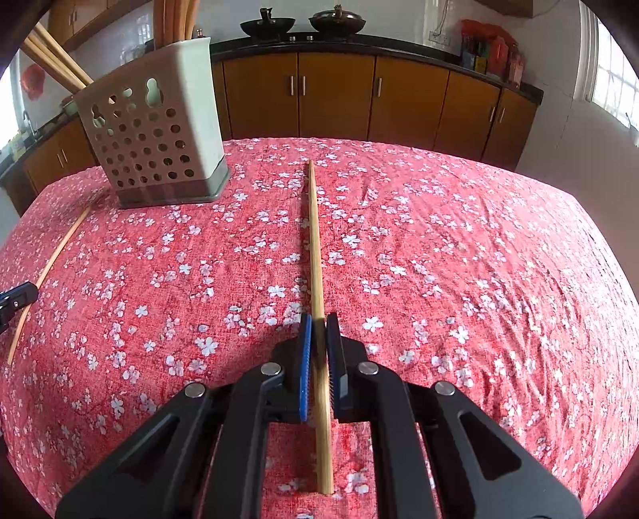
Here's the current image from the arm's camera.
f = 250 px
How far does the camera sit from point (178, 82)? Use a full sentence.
Along the camera's viewing axis, point (178, 82) is 11.7 cm out.
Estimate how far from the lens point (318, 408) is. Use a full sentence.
The distance between the camera and point (318, 408) comes out to 9.9 cm.
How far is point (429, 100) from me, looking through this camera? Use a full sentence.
Point (429, 100) has a depth from the camera of 104.7 cm.
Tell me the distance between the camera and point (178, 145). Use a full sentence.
From the lens, point (178, 145) is about 16.2 cm away.
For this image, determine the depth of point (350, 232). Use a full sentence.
Point (350, 232) is at a depth of 18.3 cm.
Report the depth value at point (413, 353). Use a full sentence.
Relative to the camera, point (413, 353) sits at a depth of 12.1 cm.
